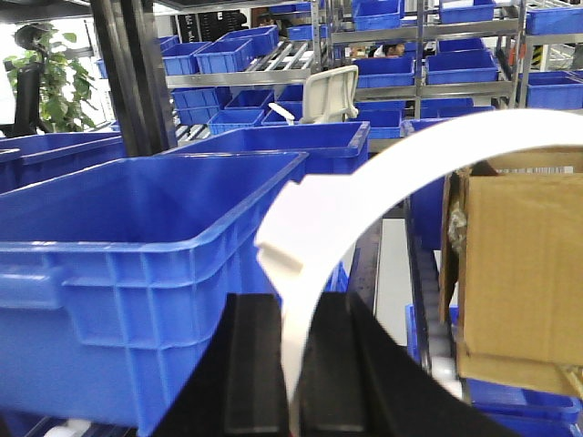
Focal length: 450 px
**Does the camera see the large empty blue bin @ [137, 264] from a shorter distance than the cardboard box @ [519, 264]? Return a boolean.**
True

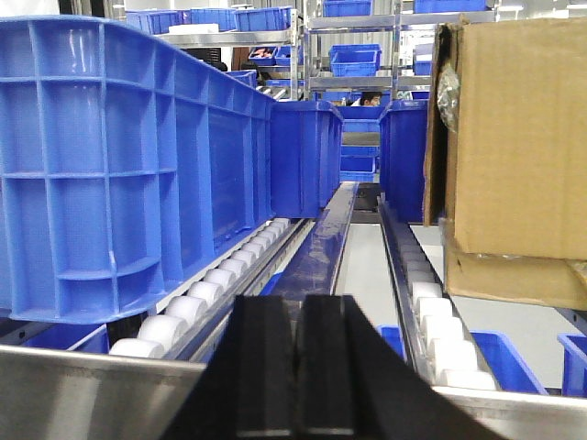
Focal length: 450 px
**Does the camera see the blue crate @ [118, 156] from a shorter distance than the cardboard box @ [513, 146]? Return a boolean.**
True

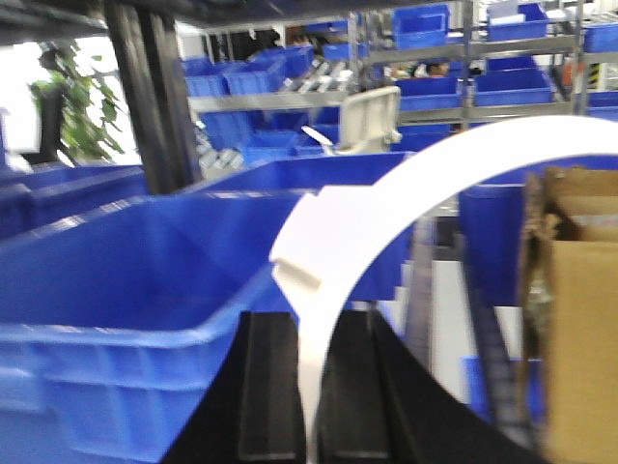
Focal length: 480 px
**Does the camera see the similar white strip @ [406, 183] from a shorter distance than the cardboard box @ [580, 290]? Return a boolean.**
True

